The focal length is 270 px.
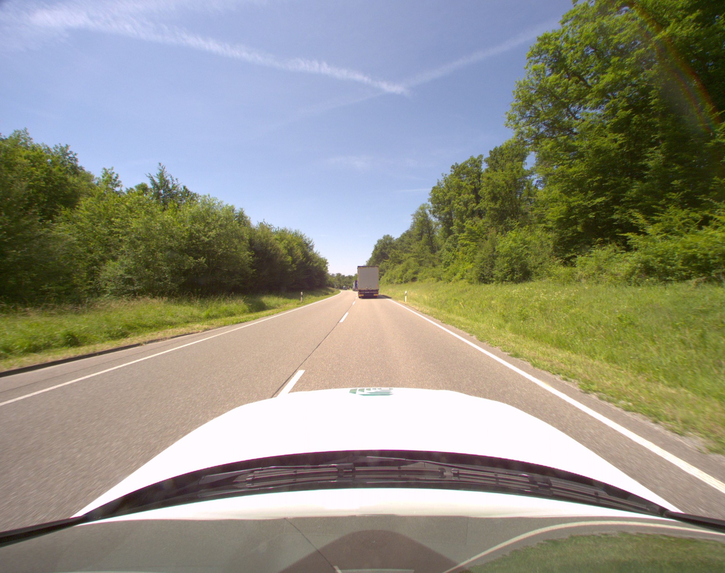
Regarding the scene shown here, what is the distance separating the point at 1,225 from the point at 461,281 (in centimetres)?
3225

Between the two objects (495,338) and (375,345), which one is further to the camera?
(495,338)

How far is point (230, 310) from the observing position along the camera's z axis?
17.4m

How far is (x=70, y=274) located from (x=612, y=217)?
31.3 m

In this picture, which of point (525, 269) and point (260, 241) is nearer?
point (525, 269)

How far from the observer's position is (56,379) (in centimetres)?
475

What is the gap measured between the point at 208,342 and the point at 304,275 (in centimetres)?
5052

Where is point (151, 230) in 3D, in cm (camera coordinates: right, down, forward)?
(-1275, -316, 1598)

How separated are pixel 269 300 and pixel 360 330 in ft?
61.1

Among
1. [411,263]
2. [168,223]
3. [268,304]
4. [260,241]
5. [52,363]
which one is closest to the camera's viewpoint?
[52,363]

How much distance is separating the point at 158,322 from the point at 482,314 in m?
14.9

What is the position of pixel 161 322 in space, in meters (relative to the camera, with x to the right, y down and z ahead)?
(-9.33, 1.66, 12.29)

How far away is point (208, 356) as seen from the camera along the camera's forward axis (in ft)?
19.9

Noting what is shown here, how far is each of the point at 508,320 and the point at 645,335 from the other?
497 cm

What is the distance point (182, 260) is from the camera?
56.6 ft

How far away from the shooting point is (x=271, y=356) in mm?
5971

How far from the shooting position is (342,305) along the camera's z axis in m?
21.8

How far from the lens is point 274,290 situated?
38.8 meters

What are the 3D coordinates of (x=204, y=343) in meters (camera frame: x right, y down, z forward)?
(-4.61, 1.63, 7.64)

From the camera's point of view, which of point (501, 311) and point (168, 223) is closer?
point (501, 311)

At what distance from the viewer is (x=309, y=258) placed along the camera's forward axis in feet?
178

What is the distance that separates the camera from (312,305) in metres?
22.6

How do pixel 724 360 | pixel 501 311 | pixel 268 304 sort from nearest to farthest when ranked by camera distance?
pixel 724 360, pixel 501 311, pixel 268 304
